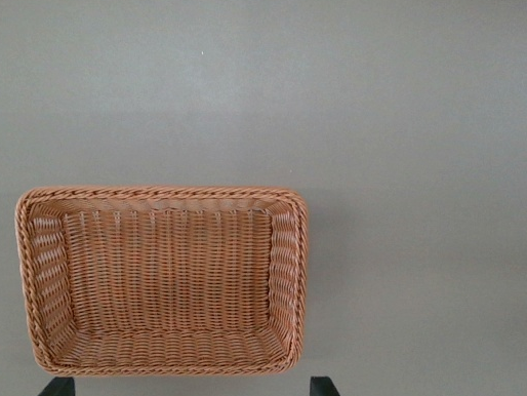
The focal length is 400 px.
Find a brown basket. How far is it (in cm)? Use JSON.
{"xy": [148, 279], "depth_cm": 54.2}
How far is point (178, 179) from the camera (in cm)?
51.7
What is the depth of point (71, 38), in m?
0.474
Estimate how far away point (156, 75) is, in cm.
48.7
